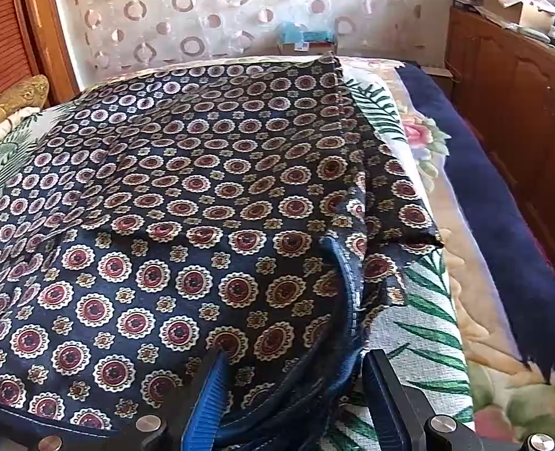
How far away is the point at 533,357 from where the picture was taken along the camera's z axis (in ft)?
1.124

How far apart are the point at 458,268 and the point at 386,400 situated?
44.6 centimetres

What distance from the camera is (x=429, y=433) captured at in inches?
2.56

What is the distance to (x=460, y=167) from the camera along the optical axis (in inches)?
26.28

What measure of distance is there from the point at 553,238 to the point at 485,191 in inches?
29.32

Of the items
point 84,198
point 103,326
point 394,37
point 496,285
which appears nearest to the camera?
point 103,326

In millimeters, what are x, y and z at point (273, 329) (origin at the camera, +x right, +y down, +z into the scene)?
(-2, 40, 132)

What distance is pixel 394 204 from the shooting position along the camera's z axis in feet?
0.519

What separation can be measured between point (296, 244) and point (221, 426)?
83 millimetres

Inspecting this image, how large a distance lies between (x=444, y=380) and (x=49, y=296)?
178 mm

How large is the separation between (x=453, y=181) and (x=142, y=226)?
62.7 centimetres

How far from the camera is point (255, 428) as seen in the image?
0.333ft

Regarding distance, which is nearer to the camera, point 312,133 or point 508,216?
point 312,133

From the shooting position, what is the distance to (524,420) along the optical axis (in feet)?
0.943

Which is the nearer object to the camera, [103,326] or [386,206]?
[103,326]

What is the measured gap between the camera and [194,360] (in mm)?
128

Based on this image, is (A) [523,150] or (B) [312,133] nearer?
(B) [312,133]

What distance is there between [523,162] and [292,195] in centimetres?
144.9

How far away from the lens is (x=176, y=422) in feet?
0.243

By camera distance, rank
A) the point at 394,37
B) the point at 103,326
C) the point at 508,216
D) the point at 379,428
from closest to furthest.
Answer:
the point at 379,428 → the point at 103,326 → the point at 508,216 → the point at 394,37

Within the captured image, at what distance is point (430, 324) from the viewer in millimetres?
137

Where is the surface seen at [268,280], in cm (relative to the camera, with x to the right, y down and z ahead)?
(-0.4, 2.3, 14.6)

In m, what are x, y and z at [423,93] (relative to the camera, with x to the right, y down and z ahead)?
(0.462, -0.444, 1.014)
